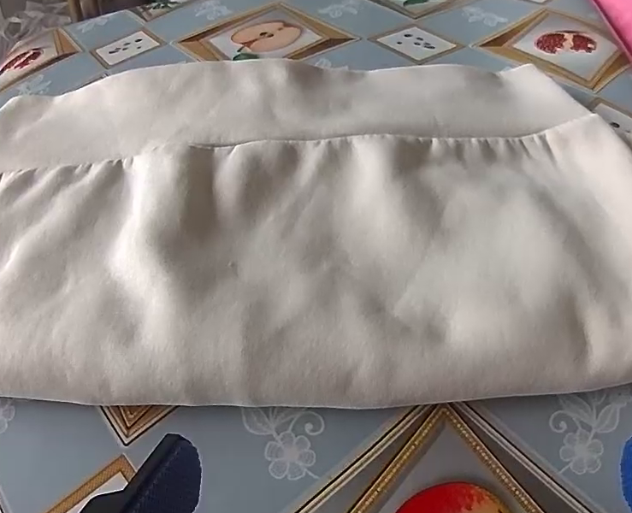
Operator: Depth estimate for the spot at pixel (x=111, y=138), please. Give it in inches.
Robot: 13.0 in
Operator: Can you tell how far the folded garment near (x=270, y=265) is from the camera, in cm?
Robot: 25.1 cm
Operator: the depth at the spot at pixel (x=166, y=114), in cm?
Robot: 33.3 cm
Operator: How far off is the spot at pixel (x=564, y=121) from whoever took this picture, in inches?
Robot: 12.5 in
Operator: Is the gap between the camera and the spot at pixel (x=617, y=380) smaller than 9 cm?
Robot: no
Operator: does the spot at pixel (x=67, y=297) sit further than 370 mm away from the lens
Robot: no
